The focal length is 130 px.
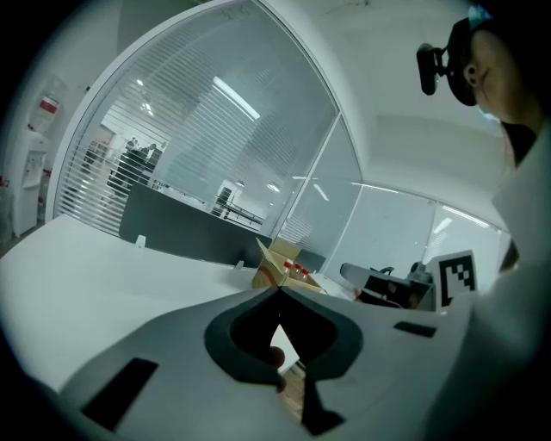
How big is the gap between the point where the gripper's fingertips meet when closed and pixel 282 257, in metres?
0.644

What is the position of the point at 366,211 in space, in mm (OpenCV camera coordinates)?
(1350, -143, 1777)

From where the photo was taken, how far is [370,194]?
1.807 metres

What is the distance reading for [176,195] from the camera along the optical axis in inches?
19.95

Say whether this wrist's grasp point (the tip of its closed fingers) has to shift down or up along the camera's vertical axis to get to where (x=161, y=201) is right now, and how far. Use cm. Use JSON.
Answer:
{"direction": "up", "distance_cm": 12.9}

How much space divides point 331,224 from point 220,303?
1.635 meters

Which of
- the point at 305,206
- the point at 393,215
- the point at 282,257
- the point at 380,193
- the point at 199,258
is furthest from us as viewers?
the point at 380,193

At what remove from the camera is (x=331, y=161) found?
3.794 ft

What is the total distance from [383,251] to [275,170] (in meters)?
1.749

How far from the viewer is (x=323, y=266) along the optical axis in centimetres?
180.4

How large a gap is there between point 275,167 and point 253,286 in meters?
0.723

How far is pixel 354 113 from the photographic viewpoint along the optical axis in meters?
1.090

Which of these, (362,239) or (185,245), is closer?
(185,245)

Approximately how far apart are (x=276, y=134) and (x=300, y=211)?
605mm

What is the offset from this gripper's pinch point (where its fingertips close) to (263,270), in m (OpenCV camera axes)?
(-0.080, 0.188, 0.499)

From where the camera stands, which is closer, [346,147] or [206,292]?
[206,292]

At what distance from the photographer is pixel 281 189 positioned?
0.896 meters

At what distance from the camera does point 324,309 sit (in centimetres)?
6.4

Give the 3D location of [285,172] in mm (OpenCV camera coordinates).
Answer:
(47, -333, 865)

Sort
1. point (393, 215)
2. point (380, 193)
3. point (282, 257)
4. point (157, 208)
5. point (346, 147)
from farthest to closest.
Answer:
point (380, 193), point (393, 215), point (346, 147), point (282, 257), point (157, 208)

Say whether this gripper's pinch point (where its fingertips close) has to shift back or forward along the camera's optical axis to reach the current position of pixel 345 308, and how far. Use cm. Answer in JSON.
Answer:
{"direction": "back", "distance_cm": 4.7}

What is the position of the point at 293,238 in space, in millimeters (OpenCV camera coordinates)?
(126, 152, 1119)

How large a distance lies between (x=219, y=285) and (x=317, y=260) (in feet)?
4.224

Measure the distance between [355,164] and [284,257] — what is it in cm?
160.7

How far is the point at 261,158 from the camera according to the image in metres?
0.724

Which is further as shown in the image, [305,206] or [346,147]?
[346,147]

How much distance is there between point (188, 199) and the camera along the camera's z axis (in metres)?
0.554
